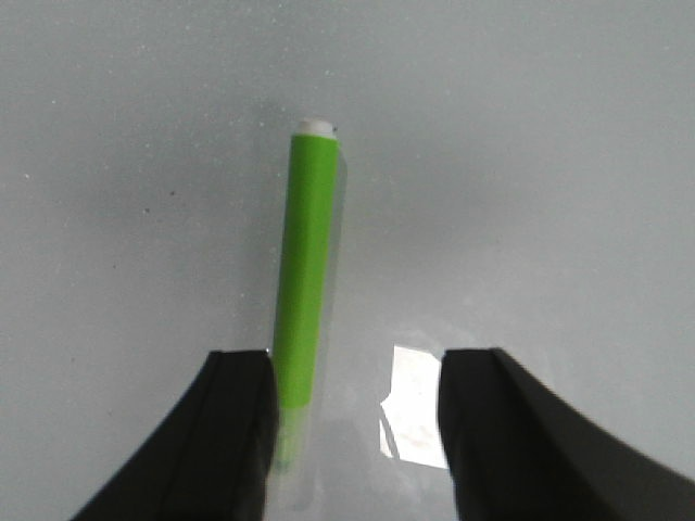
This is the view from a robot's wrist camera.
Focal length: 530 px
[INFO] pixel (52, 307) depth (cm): 19.6
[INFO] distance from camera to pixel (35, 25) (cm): 18.8
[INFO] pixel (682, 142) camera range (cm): 18.8
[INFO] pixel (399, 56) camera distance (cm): 18.7
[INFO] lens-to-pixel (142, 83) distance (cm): 18.9
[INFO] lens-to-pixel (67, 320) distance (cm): 19.6
